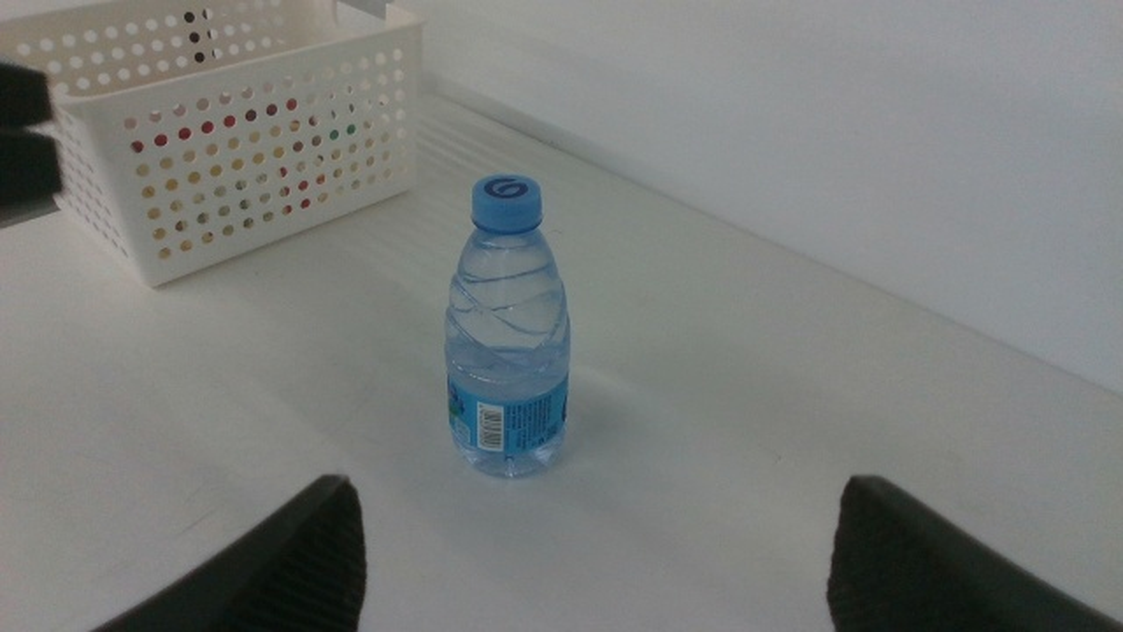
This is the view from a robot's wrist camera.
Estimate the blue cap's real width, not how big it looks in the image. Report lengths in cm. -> 3.0cm
